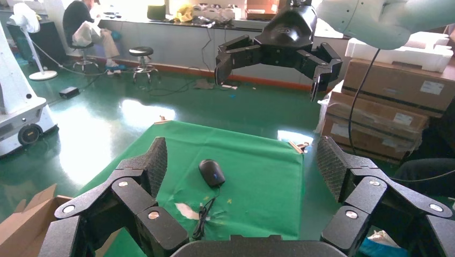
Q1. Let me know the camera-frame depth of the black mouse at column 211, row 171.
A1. That's 692 millimetres.

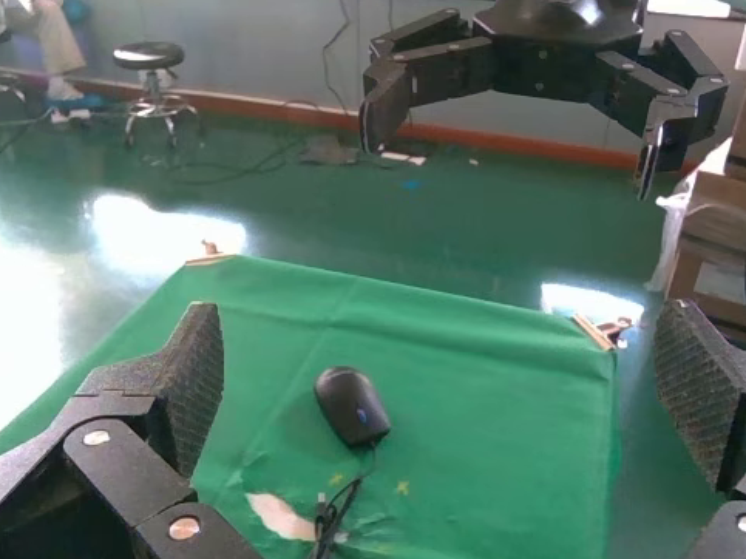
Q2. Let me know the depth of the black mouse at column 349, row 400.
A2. That's 692 millimetres.

